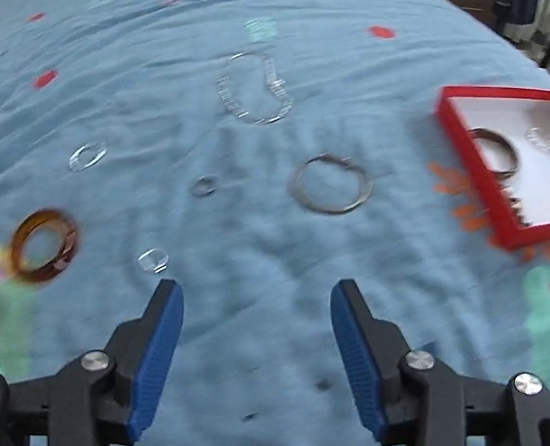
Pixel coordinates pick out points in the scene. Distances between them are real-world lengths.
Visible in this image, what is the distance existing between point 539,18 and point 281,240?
80.98 inches

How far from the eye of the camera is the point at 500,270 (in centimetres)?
29.6

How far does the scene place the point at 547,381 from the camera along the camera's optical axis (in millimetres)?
235

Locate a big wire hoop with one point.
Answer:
(329, 183)

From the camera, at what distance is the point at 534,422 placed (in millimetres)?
57

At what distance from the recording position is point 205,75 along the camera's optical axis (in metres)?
0.455

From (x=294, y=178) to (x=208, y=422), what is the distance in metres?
0.224

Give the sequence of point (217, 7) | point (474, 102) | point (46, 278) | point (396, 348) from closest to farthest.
1. point (396, 348)
2. point (46, 278)
3. point (474, 102)
4. point (217, 7)

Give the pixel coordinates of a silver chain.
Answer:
(256, 87)

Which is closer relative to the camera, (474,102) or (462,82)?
(474,102)

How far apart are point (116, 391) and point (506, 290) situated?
0.317 meters

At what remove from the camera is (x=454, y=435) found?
0.187 feet

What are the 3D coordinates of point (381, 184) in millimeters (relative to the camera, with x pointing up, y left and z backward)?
(35, -100, -347)

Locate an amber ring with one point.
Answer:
[44, 244]

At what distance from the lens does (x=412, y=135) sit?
0.394 meters

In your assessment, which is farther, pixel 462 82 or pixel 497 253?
pixel 462 82

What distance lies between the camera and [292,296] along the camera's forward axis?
286 millimetres

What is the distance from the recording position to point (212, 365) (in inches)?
10.02

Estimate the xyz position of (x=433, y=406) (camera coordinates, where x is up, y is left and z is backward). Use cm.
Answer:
(-3.7, -3.1, -6.5)

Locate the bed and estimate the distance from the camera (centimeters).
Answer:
[152, 43], 52.0 centimeters

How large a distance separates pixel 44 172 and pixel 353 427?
0.377 m
